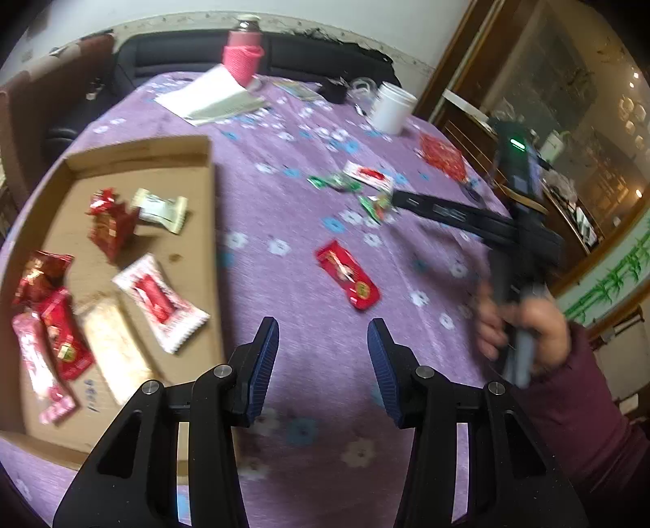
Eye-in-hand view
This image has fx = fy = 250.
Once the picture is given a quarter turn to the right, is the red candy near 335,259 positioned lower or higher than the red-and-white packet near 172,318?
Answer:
Lower.
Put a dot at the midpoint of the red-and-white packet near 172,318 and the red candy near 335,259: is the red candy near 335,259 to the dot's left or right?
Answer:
Right.
